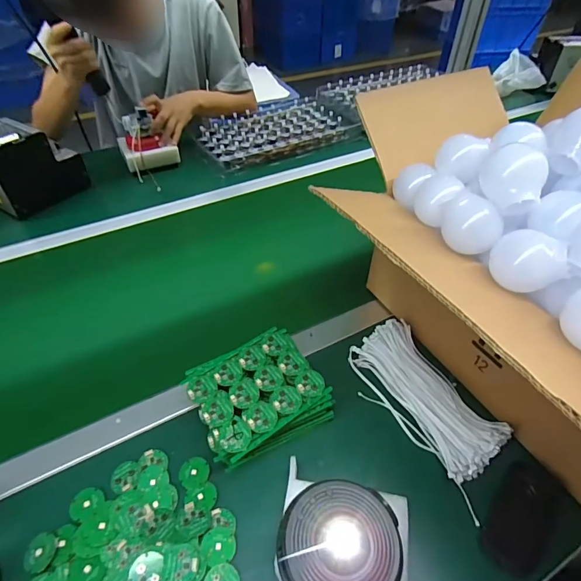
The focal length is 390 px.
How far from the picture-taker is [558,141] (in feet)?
1.37

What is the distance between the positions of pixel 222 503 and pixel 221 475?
0.03 m

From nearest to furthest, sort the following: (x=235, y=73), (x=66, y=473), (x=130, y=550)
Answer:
1. (x=130, y=550)
2. (x=66, y=473)
3. (x=235, y=73)

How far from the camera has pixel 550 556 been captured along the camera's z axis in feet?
1.32

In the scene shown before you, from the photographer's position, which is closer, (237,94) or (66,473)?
(66,473)

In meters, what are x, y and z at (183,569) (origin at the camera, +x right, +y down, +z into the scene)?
(-0.105, 0.273, 0.385)

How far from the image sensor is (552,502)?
439mm

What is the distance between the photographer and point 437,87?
0.59 metres

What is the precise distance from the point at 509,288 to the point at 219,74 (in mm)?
944

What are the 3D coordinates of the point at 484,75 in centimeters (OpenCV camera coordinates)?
(30.3, -33.6, 61.6)

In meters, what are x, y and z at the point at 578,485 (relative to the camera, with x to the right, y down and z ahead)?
(0.316, 0.214, 0.432)

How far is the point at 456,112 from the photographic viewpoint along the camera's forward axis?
592 millimetres

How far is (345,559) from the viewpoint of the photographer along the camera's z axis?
0.33 m

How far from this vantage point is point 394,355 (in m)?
0.54

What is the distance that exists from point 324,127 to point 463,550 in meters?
0.95

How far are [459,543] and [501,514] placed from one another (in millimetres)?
55

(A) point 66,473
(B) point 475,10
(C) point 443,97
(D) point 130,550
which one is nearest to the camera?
(D) point 130,550

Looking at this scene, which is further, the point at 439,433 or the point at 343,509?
the point at 439,433

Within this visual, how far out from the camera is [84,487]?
44.4 cm

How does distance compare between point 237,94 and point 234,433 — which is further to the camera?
point 237,94

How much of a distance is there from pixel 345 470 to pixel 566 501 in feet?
0.81

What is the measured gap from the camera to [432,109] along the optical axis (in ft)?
1.91

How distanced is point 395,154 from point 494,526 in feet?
1.52
